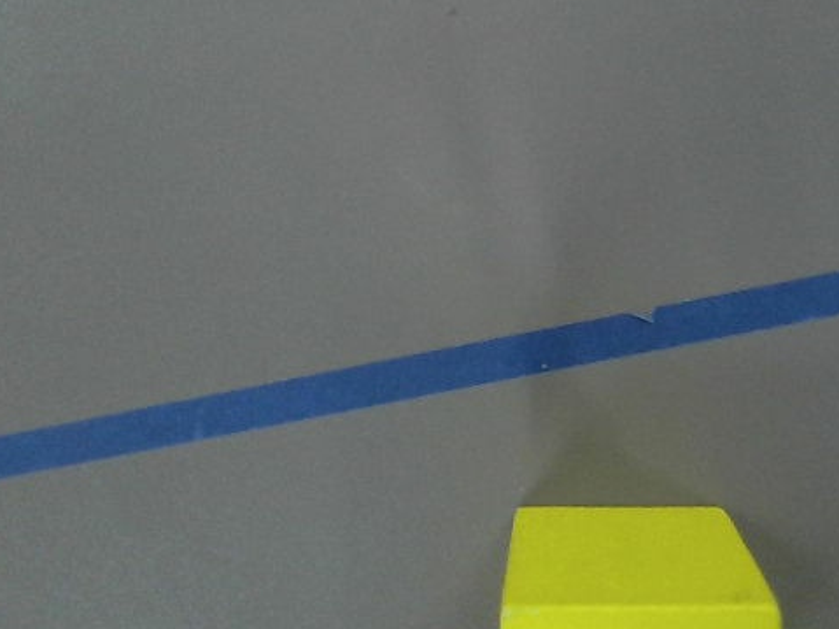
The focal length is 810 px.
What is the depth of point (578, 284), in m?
0.19
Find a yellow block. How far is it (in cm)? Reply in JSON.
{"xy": [587, 568], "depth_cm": 15.7}
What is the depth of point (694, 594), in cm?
14.6
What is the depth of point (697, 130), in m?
0.19
